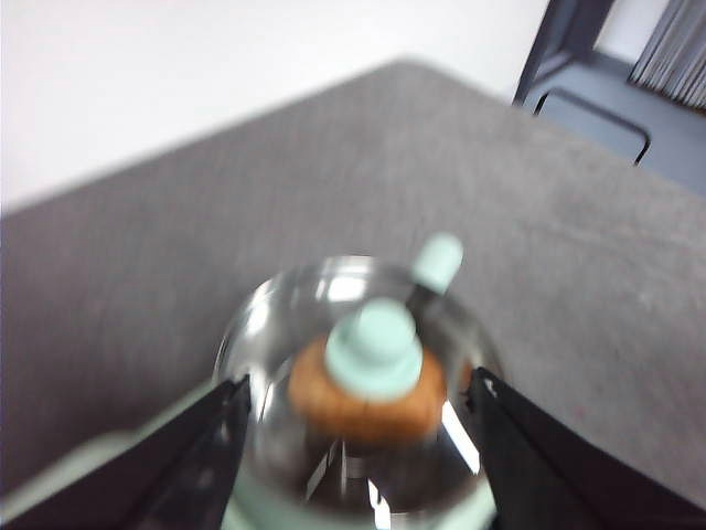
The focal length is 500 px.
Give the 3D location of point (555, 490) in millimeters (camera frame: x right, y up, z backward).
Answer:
(30, -35, -78)

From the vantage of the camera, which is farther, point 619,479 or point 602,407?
point 602,407

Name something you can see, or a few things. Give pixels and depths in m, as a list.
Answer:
- lid knob (374, 348): 0.230 m
- orange-brown potatoes (363, 405): 0.253 m

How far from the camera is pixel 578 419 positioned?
0.437 metres

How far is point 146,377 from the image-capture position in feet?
1.300

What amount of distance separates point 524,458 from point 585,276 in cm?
52.4

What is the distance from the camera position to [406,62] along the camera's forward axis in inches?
33.98

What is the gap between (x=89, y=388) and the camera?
383mm

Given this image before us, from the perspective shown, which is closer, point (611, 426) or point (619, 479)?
point (619, 479)

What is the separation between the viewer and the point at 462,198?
2.046ft

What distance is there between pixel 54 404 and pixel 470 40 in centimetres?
99.5

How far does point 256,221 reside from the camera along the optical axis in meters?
0.536

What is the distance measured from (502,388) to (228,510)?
0.187 m

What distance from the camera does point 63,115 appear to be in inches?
19.23

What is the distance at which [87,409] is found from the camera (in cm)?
37.2

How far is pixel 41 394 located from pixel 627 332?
1.737 feet

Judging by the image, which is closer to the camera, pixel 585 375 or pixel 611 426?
pixel 611 426

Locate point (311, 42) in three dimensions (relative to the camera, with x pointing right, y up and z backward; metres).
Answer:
(-0.068, 0.306, -0.688)
